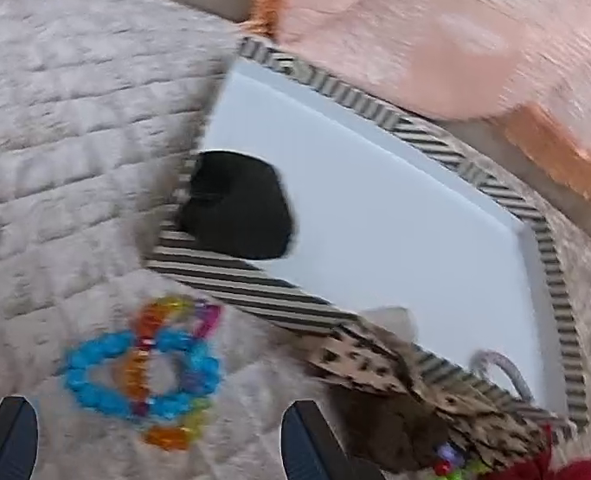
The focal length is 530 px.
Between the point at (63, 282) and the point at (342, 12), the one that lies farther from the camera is the point at (342, 12).
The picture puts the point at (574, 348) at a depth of fifteen inches.
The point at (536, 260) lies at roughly nineteen inches from the camera.
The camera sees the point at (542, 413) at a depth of twelve inches.
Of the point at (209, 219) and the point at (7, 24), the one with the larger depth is the point at (7, 24).
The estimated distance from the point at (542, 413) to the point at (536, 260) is seven inches.
